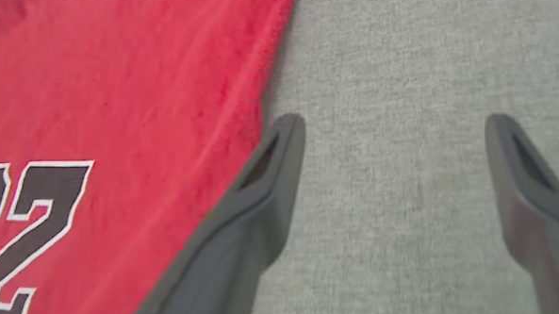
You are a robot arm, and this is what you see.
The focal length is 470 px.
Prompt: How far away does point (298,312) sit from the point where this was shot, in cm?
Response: The depth is 16.6cm.

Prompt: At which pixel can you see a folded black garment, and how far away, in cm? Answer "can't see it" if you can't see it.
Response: can't see it

